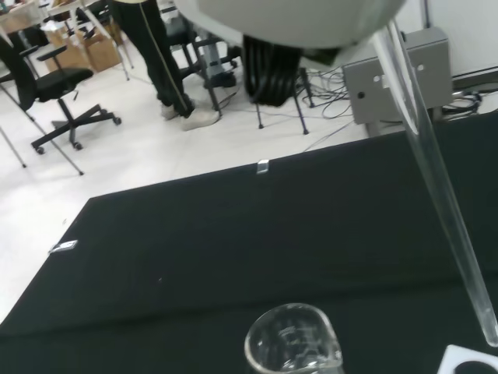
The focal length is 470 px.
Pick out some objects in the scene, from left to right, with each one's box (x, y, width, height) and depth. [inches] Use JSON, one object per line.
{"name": "black office chair", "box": [0, 38, 121, 116], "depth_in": 130.8}
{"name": "cardboard box", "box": [46, 29, 74, 43], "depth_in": 196.5}
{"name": "silver metal clip", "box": [48, 240, 30, 15], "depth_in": 30.6}
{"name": "glass beaker", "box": [244, 303, 99, 71], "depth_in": 16.0}
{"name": "silver metal clip", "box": [257, 160, 12, 15], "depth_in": 32.1}
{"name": "gray metal box", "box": [343, 27, 109, 97], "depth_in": 85.4}

